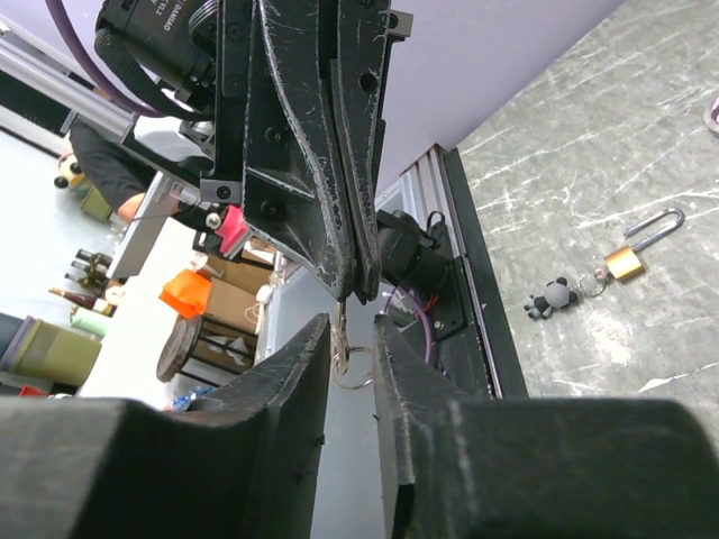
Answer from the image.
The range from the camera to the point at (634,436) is 3.3 cm.
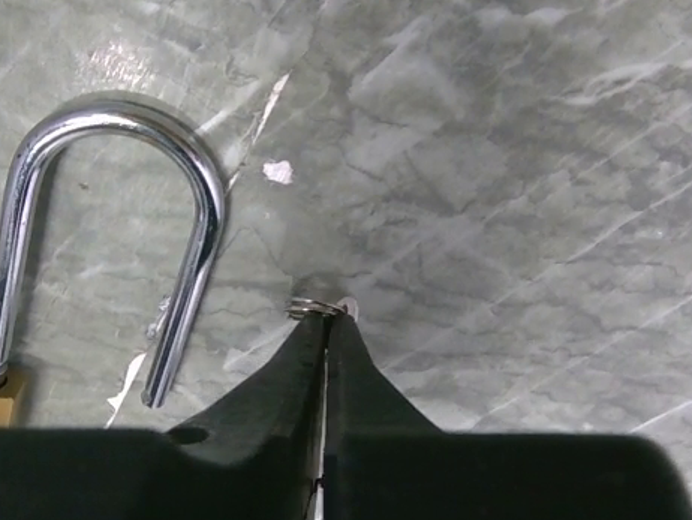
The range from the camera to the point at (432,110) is 12.9 cm.
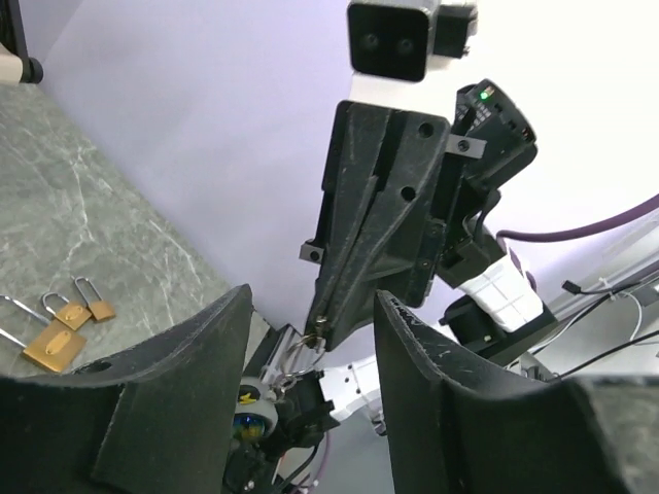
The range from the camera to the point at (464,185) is 30.2 cm.
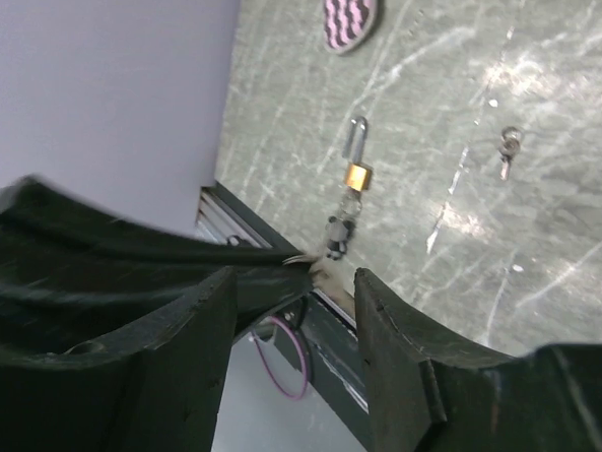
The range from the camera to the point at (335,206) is 51.2 cm.
